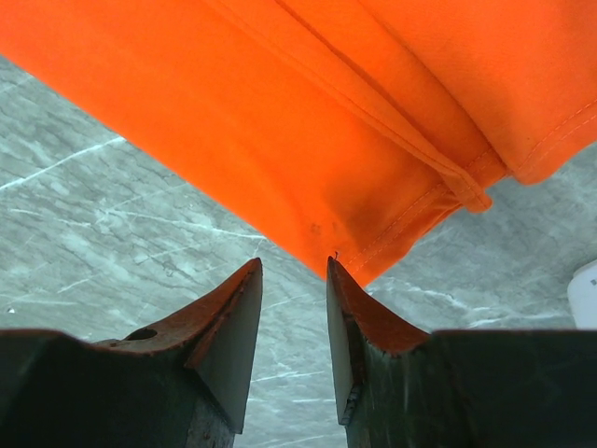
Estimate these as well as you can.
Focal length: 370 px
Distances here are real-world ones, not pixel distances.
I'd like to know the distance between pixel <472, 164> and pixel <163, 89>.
6.0 in
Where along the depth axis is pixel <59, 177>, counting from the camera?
7.9 in
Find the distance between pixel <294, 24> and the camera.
5.8 in
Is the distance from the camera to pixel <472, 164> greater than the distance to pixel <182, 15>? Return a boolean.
true
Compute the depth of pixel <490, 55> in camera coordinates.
5.9 in
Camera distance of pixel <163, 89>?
6.5 in
